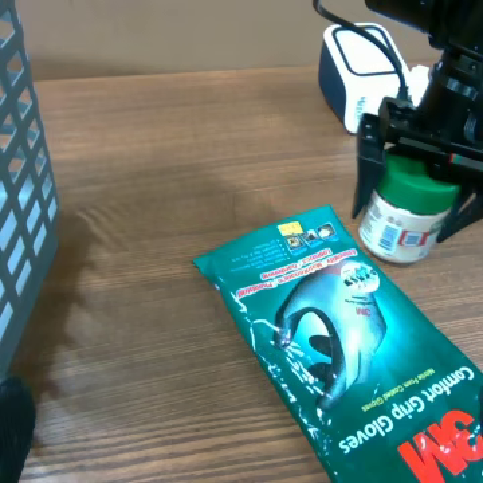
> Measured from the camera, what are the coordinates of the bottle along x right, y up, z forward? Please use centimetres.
(11.7, 3.0, 33.6)
